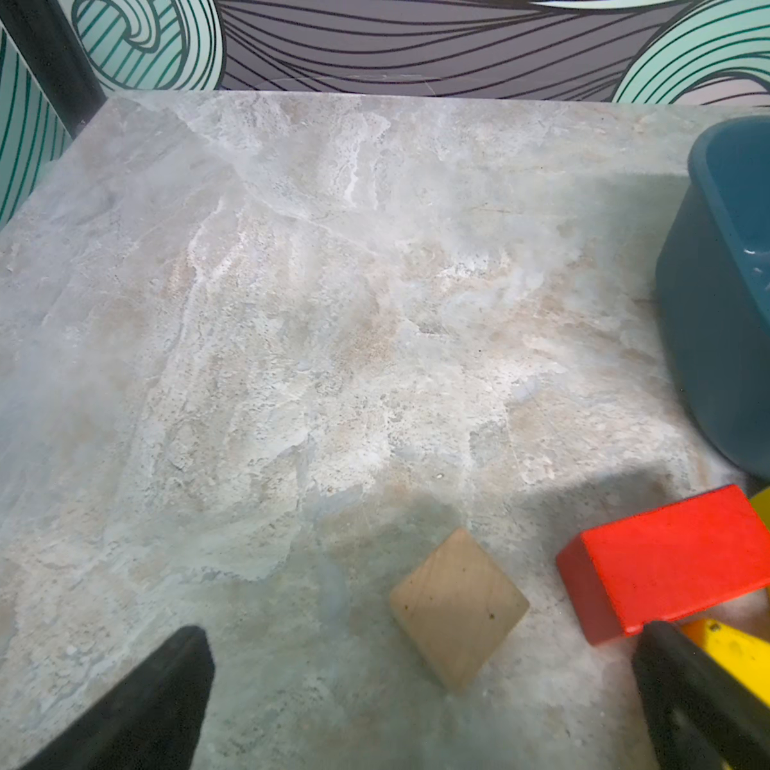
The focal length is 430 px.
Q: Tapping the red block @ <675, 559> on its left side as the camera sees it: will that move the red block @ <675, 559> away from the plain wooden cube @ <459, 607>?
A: Yes.
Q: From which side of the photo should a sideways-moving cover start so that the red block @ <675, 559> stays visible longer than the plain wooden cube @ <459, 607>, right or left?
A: Left.
